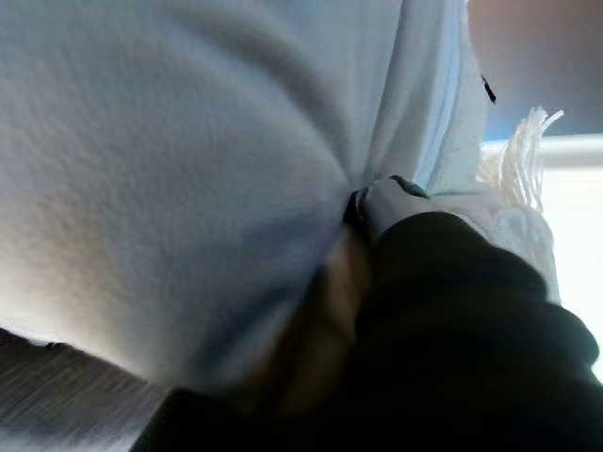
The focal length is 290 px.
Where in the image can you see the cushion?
(169, 160)

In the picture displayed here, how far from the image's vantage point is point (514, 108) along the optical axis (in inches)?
23.42
